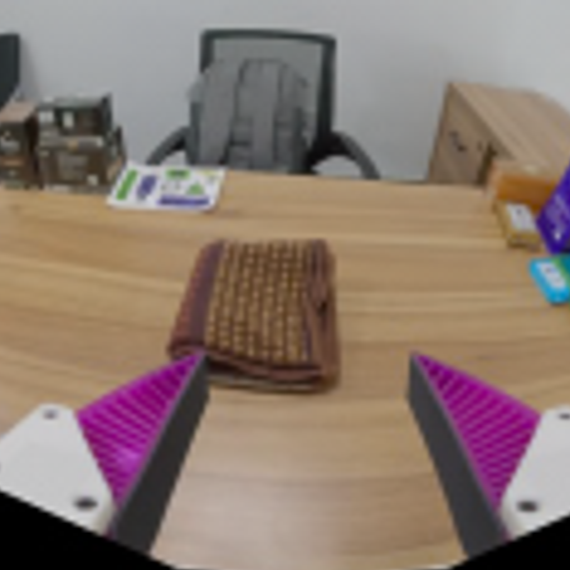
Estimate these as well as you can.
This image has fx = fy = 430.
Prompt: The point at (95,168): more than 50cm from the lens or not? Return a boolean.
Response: True

